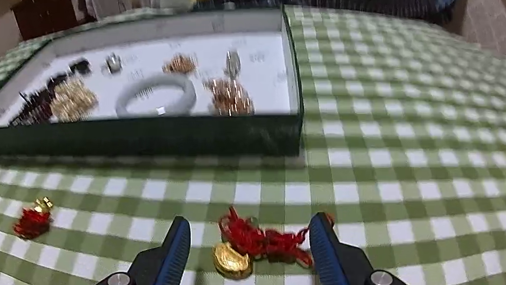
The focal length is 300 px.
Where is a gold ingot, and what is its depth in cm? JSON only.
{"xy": [232, 264], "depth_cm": 13.4}
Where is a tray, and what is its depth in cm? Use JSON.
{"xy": [258, 33], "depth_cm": 33.4}
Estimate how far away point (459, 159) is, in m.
0.179
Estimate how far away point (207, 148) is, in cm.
19.0
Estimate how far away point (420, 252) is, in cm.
13.3
